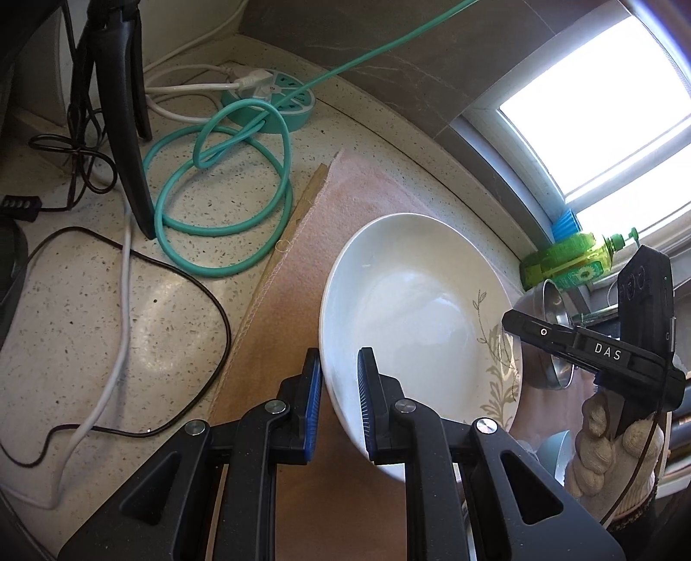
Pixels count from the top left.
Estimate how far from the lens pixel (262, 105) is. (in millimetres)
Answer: 162 mm
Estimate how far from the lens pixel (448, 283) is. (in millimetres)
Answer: 195 mm
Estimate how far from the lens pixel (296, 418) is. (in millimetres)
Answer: 74 mm
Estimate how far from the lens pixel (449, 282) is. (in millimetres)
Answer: 195 mm
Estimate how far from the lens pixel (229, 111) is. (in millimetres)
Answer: 144 mm
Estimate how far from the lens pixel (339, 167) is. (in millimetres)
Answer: 222 mm
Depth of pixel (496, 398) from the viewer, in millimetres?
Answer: 168 mm
